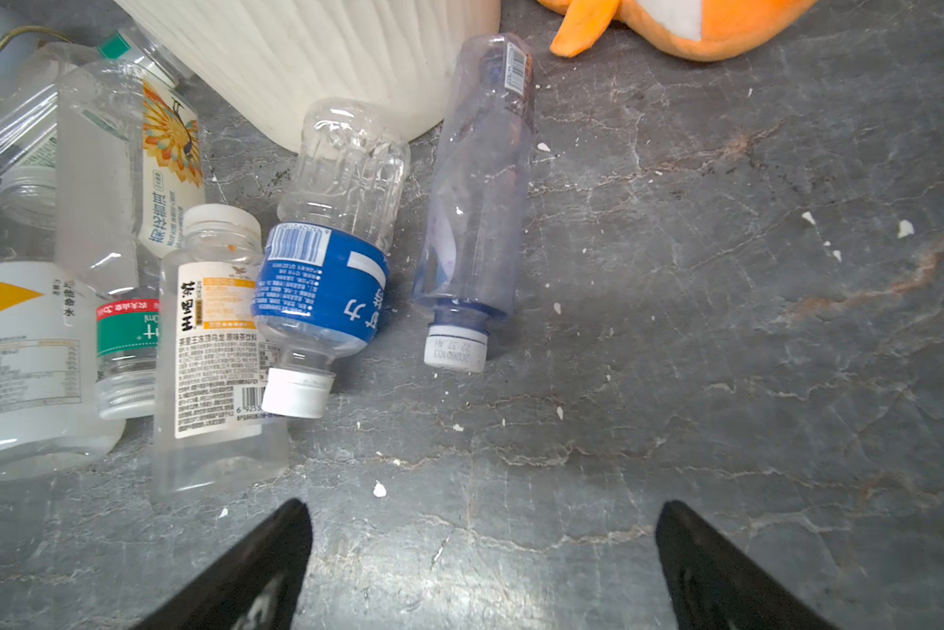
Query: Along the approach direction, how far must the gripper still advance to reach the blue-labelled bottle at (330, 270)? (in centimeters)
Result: approx. 10.5 cm
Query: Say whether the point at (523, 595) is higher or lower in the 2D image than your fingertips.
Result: lower
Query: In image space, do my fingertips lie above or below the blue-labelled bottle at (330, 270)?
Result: below
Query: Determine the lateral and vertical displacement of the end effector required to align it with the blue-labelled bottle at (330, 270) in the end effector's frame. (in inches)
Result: left by 2.9 in, up by 1.0 in
